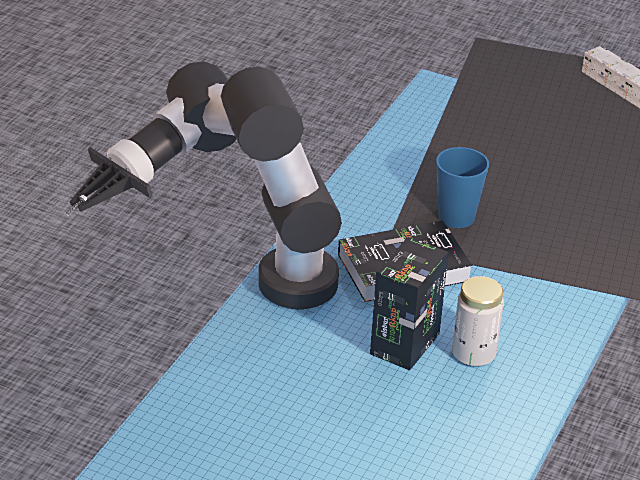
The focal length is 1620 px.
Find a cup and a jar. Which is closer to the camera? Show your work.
Cup: pixel (460, 185), depth ≈ 249.1 cm
Jar: pixel (478, 321), depth ≈ 224.4 cm
Compare the depths: 224.4 < 249.1
Closer: jar
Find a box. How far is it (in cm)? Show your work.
Position in the image: (408, 303)
Opposite edges: (400, 366), (415, 240)
Size in pixels = sqrt((415 - 400)^2 + (366 - 240)^2) = 127 px
Actual size ≈ 18.0 cm
Distance = focal length * actual size / size in pixels = 1620 * 18.0 / 127 = 229.6 cm
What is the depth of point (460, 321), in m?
2.263
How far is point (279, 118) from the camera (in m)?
2.171
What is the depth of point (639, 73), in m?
2.862
